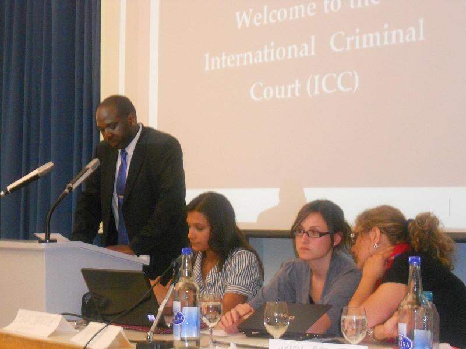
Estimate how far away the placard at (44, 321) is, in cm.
322.0
